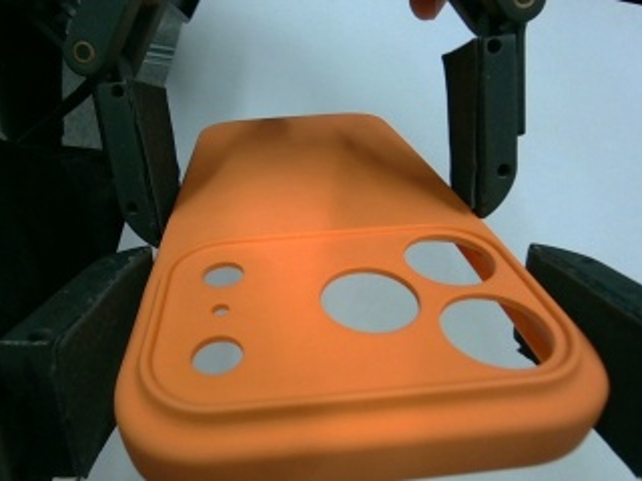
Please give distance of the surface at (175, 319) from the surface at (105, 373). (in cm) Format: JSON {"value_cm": 1.5}
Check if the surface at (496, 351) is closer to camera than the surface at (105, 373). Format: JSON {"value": false}
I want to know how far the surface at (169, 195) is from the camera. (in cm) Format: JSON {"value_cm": 11.7}
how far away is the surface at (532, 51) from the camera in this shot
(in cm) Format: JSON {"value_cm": 40.4}
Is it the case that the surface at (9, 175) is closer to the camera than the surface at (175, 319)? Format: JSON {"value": false}
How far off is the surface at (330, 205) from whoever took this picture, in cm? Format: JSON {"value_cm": 9.9}
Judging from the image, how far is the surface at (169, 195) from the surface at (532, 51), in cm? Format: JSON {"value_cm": 40.4}
